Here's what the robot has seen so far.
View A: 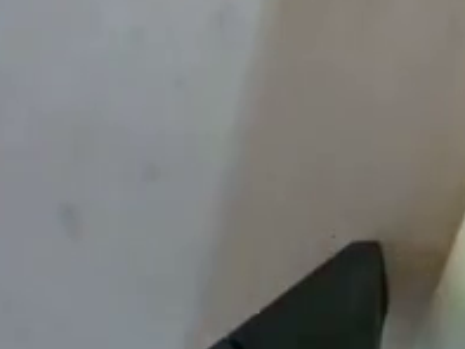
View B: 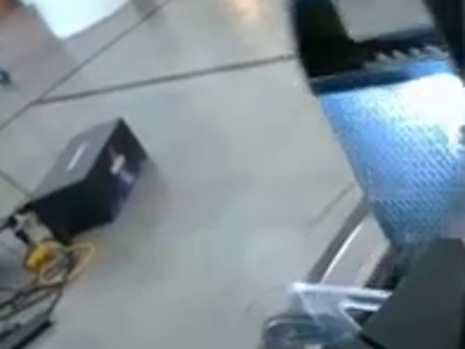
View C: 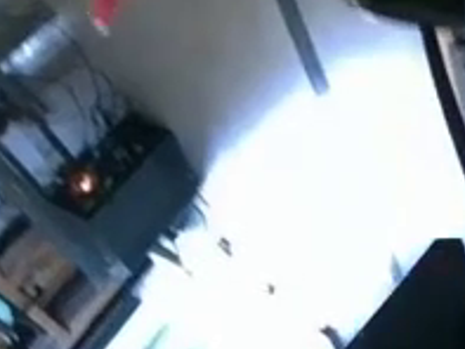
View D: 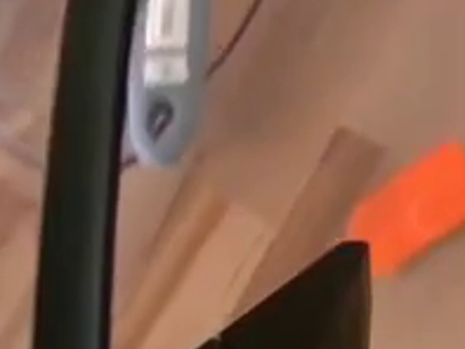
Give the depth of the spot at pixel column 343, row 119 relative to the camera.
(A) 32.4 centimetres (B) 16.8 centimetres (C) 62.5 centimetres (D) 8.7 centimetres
(A)
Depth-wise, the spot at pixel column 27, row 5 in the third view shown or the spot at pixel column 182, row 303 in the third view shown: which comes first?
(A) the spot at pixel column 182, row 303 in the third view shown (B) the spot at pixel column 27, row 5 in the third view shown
(B)
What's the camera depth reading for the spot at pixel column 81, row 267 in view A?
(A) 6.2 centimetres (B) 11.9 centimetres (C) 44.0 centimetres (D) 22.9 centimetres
(B)
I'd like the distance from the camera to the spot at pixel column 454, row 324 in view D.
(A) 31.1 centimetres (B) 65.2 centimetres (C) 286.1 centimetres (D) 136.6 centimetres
(A)
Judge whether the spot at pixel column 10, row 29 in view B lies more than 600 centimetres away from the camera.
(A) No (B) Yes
(B)
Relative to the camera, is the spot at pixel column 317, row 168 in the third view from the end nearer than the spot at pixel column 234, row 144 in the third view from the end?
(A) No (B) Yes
(B)
